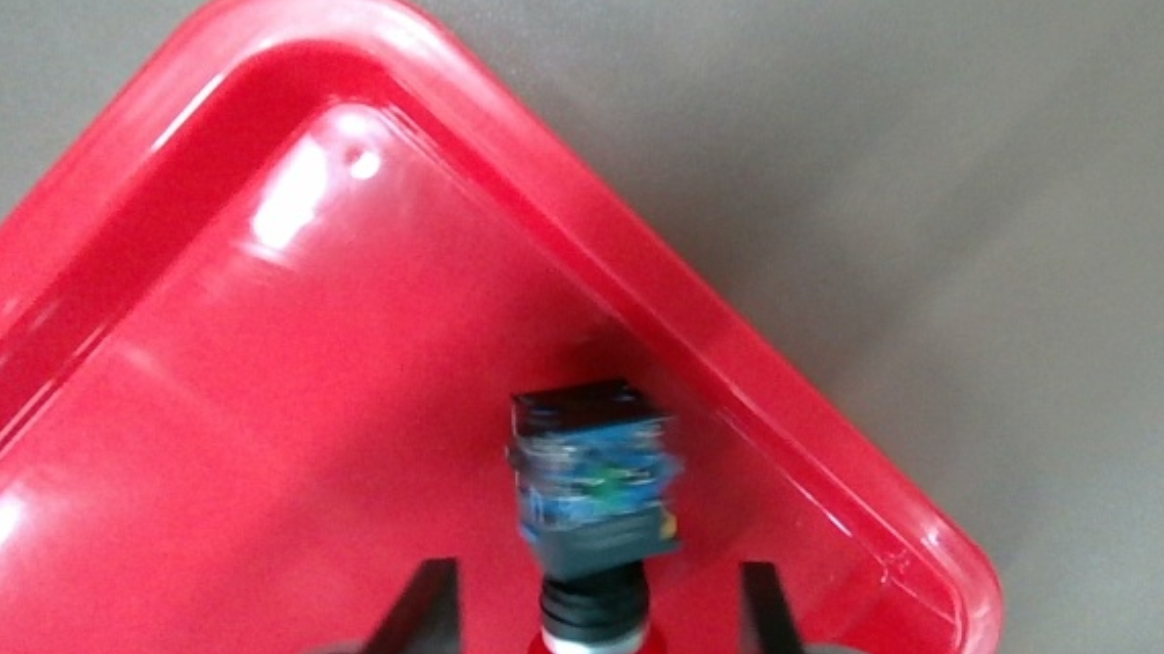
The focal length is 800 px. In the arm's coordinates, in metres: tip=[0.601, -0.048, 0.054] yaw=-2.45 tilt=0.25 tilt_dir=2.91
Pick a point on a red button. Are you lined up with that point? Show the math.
Red button: at (592, 507)
Spot straight below the gripper: (594, 566)
Offset right in the image ≈ 0.000 m
Offset up in the image ≈ 0.013 m
Image right, in the arm's axes = (cos(yaw), sin(yaw)) = (cos(-2.45), sin(-2.45)) = (-0.770, -0.638)
Image up, in the arm's axes = (-sin(yaw), cos(yaw)) = (0.638, -0.770)
Move = offset right × image right + offset up × image up = 0.000 × (-0.770, -0.638) + 0.013 × (0.638, -0.770) = (0.008, -0.010) m
Target = tip + move = (0.601, -0.048) + (0.008, -0.010) = (0.609, -0.058) m
Distance to move = √(0.008² + (-0.010)²) = 0.013 m
Lined up (within 0.02 m)? 0.013 < 0.02, so yes
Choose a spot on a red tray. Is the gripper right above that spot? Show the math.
Red tray: at (236, 479)
Spot straight below the gripper: (594, 566)
Offset right in the image ≈ -0.090 m
Offset up in the image ≈ 0.004 m
Image right, in the arm's axes = (cos(yaw), sin(yaw)) = (cos(-2.45), sin(-2.45)) = (-0.770, -0.638)
Image up, in the arm's axes = (-sin(yaw), cos(yaw)) = (0.638, -0.770)
Move = offset right × image right + offset up × image up = -0.090 × (-0.770, -0.638) + 0.004 × (0.638, -0.770) = (0.072, 0.054) m
Target = tip + move = (0.601, -0.048) + (0.072, 0.054) = (0.673, 0.006) m
Distance to move = √(0.072² + 0.054²) = 0.090 m
Lined up (within 0.02 m)? 0.090 ≥ 0.02, so no
